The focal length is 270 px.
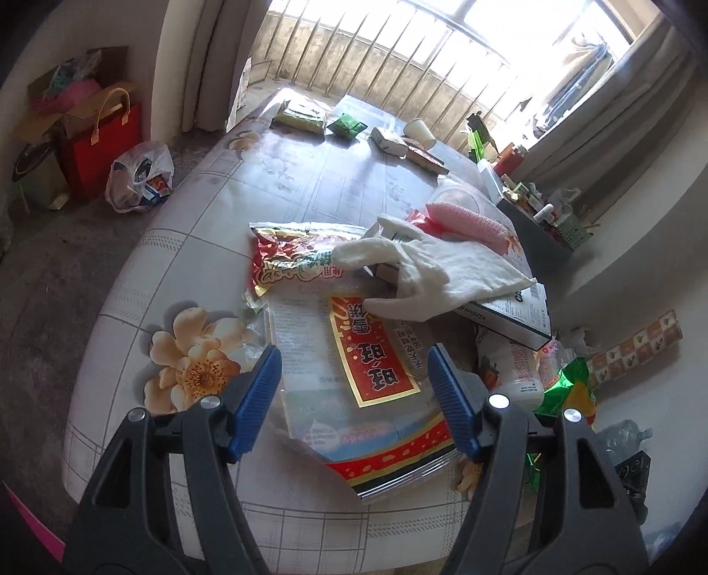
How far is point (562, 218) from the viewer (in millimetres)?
966

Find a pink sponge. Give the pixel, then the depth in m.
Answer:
[465,221], 0.282 m

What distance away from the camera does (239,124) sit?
0.365 m

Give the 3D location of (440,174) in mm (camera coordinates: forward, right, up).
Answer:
(523, 176, 226)

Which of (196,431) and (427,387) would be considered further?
(427,387)

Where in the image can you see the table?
(195,248)

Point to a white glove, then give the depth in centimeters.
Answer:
[438, 274], 20.7 centimeters

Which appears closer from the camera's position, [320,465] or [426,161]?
[320,465]

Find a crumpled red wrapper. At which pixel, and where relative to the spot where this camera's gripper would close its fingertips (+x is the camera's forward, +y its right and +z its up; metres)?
(292,266), offset (0.092, -0.053, 0.048)

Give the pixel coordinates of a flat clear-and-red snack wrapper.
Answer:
[372, 376]

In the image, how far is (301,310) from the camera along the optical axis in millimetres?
214

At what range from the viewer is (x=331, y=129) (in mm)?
424

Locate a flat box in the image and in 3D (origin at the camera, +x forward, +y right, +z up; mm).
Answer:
(518, 310), at (220, 150, -26)

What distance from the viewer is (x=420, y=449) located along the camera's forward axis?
165 millimetres

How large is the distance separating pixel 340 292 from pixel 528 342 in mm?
186

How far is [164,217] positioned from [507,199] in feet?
3.435

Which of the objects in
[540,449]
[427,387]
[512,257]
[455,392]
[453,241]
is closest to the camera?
[540,449]

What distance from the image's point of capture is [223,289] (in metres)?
0.202

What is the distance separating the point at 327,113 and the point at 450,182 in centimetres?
28.8

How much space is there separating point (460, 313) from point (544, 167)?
50.00 inches

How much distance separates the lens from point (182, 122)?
0.878 m

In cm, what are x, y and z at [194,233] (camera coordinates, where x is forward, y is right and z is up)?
(21.4, -14.8, 4.4)

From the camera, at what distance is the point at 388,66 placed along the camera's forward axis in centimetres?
150.7
